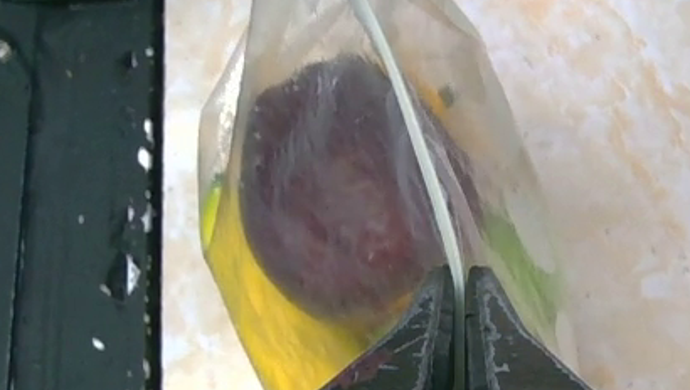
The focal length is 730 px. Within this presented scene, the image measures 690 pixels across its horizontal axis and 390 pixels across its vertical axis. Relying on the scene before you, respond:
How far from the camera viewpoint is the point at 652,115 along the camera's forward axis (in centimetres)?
38.3

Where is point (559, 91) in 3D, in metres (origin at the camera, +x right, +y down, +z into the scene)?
(0.120, -0.058, 0.393)

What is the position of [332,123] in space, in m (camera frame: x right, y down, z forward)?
(-0.003, -0.020, 0.213)

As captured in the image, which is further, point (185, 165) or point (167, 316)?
point (185, 165)

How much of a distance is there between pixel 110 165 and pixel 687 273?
0.304 metres

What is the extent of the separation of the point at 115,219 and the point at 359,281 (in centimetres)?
21.4

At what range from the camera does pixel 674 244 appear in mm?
359

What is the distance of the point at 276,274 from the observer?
23.1 centimetres

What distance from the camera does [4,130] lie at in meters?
0.411

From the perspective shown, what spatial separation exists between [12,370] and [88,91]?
146 millimetres

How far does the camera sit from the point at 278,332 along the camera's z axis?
243 mm

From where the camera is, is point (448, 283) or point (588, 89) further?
point (588, 89)

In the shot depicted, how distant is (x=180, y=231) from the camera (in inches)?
15.35

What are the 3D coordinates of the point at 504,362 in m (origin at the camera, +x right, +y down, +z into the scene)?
(0.020, 0.022, 0.092)

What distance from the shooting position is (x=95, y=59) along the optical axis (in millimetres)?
424

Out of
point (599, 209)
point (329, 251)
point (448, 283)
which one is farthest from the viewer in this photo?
point (599, 209)

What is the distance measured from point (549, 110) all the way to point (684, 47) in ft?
0.301

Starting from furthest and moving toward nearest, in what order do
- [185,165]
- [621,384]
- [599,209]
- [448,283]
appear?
[185,165] → [599,209] → [621,384] → [448,283]

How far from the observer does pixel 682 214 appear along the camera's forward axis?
1.192 ft

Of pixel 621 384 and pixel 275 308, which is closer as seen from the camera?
pixel 275 308

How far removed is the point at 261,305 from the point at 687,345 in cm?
22.3

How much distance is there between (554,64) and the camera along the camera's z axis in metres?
0.399

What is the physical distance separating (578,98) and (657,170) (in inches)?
2.34
